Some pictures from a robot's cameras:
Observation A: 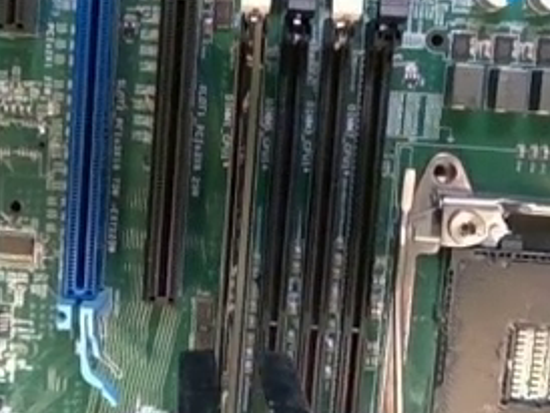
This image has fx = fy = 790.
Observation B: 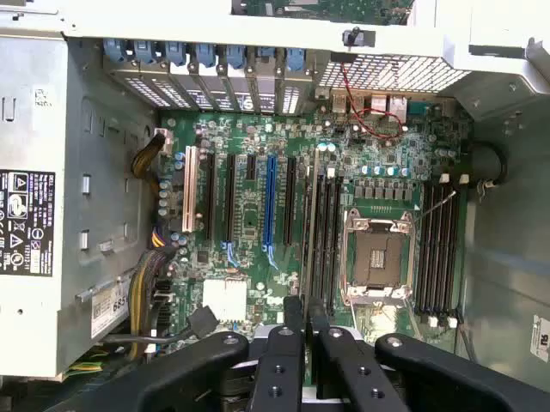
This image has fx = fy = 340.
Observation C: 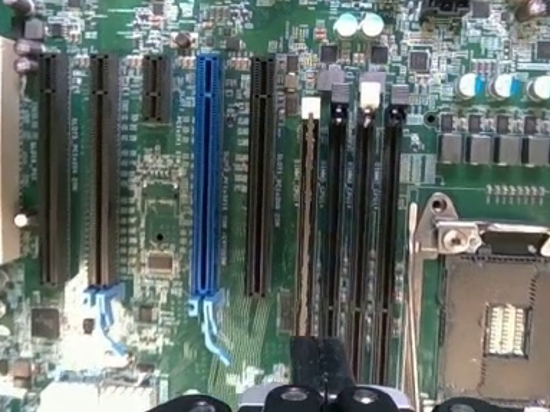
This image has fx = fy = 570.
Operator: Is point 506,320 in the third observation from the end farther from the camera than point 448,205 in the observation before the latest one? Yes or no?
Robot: No
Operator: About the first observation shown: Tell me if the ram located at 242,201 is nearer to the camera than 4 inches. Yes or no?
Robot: No
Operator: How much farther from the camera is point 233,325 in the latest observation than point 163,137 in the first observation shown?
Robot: 1.4 inches
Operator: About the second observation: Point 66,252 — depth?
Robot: Approx. 8.3 inches
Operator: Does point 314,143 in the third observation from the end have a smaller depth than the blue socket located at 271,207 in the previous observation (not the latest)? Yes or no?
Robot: Yes
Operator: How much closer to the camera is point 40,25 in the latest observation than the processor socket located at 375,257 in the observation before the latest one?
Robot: 5.5 inches
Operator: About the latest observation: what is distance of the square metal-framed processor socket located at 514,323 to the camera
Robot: Approx. 8.5 inches
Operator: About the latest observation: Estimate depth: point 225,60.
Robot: Approx. 8.4 inches
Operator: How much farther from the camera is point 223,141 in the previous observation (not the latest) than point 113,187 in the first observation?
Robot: 5.9 inches
